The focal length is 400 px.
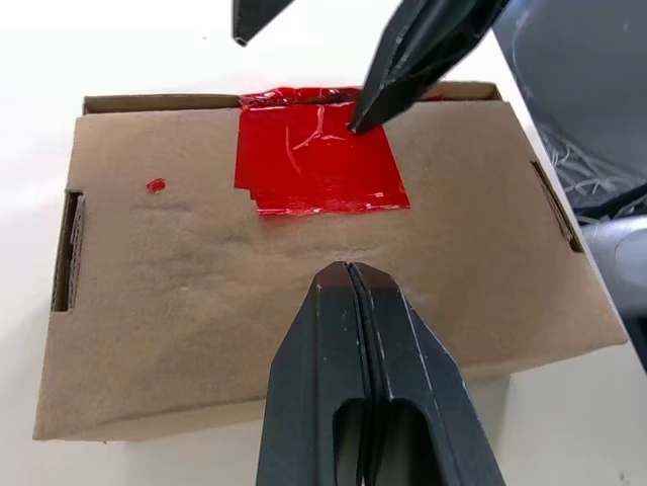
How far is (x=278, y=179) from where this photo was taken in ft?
0.383

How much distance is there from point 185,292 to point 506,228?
0.301ft

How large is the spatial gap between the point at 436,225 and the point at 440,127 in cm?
3.7

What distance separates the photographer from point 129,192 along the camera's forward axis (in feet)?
0.358

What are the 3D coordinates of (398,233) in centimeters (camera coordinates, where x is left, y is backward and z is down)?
(-2.1, -11.3, -0.3)

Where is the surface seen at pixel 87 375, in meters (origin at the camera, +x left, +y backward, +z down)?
(0.052, -0.087, 0.029)

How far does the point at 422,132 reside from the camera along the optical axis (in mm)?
129

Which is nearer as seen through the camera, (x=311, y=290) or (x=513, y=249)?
(x=311, y=290)

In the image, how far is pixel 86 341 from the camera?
90mm

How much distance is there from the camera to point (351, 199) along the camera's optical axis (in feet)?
0.385

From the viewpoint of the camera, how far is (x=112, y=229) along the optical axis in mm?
104

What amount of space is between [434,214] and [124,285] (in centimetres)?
8.5

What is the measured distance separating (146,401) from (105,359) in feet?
0.044

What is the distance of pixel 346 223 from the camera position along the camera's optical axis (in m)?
0.113

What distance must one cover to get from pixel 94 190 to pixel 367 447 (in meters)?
0.096

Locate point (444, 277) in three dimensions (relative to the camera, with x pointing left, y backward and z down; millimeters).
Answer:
(-33, -108, 9)

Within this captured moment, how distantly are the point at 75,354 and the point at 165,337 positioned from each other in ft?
0.064

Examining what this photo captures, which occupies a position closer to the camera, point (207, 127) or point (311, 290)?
point (311, 290)

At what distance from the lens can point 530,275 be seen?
0.111 m

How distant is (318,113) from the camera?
0.421 feet
